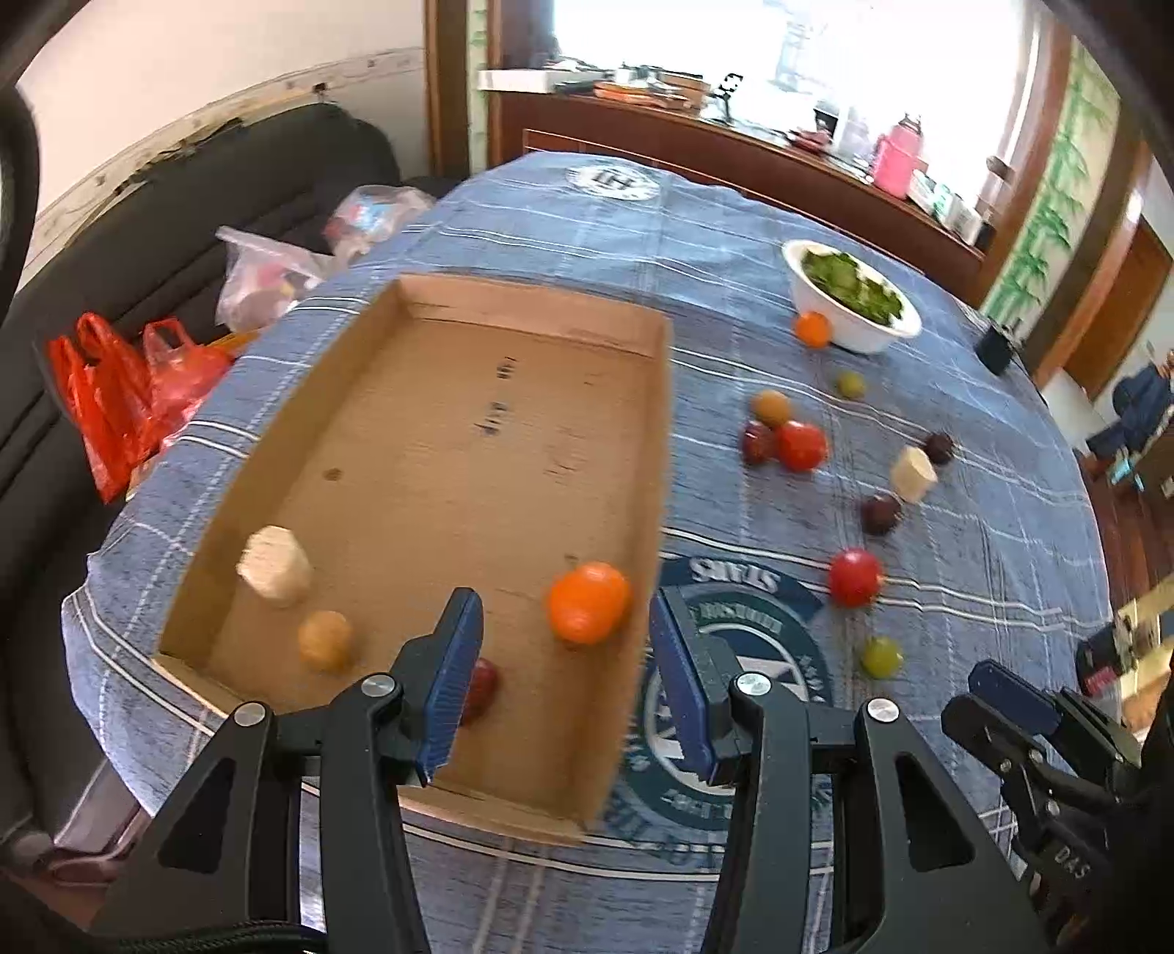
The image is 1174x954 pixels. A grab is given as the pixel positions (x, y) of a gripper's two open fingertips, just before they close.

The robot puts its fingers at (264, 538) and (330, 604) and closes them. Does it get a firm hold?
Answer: Yes

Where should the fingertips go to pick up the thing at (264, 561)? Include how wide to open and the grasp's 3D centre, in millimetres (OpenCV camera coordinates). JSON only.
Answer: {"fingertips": [[258, 619], [322, 536]], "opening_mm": 55, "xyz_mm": [-136, 48, 191]}

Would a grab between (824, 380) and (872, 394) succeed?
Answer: Yes

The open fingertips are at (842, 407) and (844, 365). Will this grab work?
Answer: No

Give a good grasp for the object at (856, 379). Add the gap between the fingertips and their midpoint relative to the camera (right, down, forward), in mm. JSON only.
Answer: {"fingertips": [[824, 378], [872, 396]], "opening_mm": 50, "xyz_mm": [233, -77, 312]}

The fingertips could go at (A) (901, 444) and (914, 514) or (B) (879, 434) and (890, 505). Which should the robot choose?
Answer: A

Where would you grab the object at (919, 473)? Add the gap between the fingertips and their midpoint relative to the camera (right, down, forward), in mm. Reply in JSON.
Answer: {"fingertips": [[886, 452], [930, 506]], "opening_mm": 53, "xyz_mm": [251, -2, 260]}

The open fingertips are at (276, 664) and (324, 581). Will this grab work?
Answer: No

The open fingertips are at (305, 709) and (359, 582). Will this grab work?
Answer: Yes

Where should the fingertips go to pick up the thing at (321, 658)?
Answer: [[310, 690], [360, 603]]

